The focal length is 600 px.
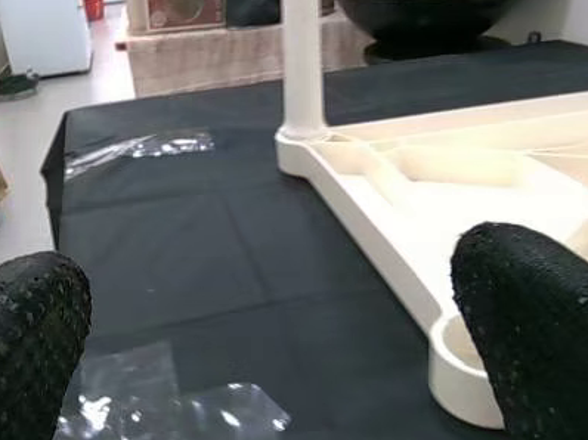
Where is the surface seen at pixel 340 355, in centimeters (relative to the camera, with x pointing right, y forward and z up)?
(2.7, 36.0, -8.0)

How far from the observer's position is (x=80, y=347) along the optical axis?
0.095 meters

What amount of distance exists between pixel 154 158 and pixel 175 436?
0.397 meters

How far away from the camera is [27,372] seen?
73 millimetres

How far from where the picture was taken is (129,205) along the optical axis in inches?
21.48

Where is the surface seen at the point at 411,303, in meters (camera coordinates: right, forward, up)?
(0.073, 0.386, -0.052)

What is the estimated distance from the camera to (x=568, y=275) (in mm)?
82

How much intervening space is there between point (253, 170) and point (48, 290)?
1.736 ft

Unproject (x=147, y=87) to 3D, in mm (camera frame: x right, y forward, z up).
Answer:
(-328, 1315, 297)

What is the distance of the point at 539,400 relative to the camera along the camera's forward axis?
8.1cm

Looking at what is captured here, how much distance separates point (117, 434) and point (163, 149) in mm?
414

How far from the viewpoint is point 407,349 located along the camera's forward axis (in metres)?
0.364

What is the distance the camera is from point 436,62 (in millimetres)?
938

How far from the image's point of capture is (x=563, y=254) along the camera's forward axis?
3.42 inches

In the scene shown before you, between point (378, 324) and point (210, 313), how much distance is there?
0.110 m

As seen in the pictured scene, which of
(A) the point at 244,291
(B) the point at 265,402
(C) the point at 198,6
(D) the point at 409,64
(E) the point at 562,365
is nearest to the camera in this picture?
(E) the point at 562,365

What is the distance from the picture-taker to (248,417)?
0.318 metres

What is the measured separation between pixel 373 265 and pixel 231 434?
0.598 ft

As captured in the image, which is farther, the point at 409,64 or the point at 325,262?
the point at 409,64

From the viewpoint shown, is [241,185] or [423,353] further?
[241,185]

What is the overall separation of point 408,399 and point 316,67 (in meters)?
0.319

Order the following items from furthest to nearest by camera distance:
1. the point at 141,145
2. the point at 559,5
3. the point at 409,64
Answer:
the point at 559,5 → the point at 409,64 → the point at 141,145

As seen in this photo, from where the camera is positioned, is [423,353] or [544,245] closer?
[544,245]
